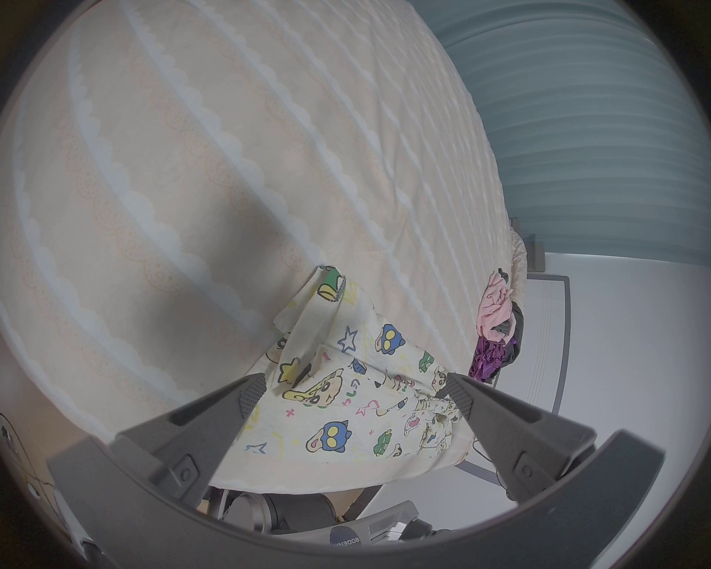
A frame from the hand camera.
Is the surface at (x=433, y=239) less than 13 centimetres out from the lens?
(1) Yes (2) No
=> (2) No
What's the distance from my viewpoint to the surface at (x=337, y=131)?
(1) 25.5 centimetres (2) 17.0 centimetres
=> (2) 17.0 centimetres
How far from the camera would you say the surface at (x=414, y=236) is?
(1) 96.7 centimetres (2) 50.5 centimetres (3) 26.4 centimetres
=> (3) 26.4 centimetres
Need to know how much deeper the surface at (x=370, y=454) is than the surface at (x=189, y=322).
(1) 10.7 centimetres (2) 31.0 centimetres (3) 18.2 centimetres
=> (1) 10.7 centimetres
